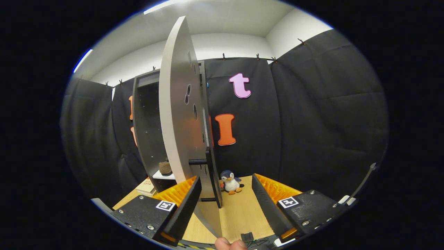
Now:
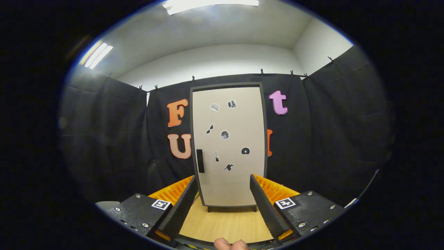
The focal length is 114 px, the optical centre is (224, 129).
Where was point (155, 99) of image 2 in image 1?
[120, 93]
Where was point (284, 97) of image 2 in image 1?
[247, 80]
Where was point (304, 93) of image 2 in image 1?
[270, 76]
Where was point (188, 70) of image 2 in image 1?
[153, 61]
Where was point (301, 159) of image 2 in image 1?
[271, 146]
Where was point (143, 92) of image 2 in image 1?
[109, 88]
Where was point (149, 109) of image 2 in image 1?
[114, 104]
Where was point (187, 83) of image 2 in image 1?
[147, 74]
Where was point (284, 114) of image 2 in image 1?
[246, 97]
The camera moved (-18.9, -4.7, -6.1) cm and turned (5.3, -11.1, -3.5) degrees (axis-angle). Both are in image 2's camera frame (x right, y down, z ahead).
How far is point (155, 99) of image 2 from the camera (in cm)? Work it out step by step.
Match in image 1: (120, 93)
Lens distortion: too large to triangulate
Estimated depth ≈ 117.9 cm
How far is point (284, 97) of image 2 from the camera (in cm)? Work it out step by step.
Match in image 1: (247, 80)
Lens distortion: too large to triangulate
Estimated depth ≈ 103.1 cm
